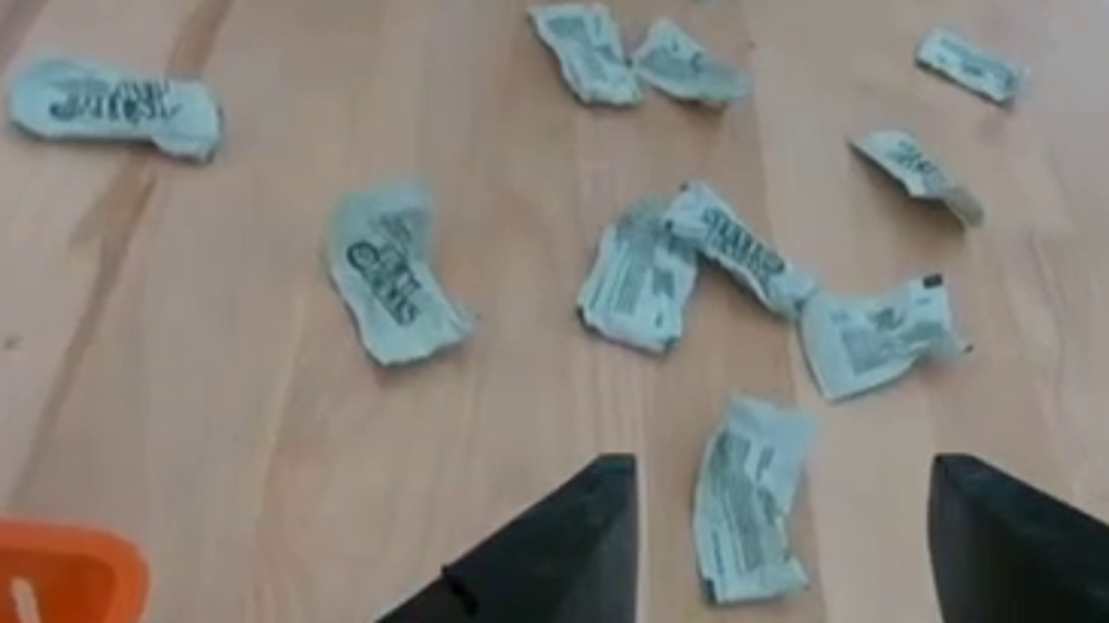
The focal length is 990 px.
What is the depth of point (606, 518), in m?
0.09
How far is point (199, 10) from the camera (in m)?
0.31
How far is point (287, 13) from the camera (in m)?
0.32
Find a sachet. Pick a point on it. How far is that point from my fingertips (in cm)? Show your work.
Where the fingertips would meet: pixel (781, 494), depth ~ 10.9 cm
Sachet: pixel (751, 502), depth ~ 25.8 cm
Forward = object depth - fingertip depth = 25.8 - 10.9 = 14.9 cm
Right of the fingertips ~ 0.7 cm
Down from the fingertips ~ 2.8 cm
Straight-line distance = sqrt(forward**2 + right**2 + down**2) = sqrt(14.9**2 + 0.7**2 + 2.8**2) = 15.2 cm
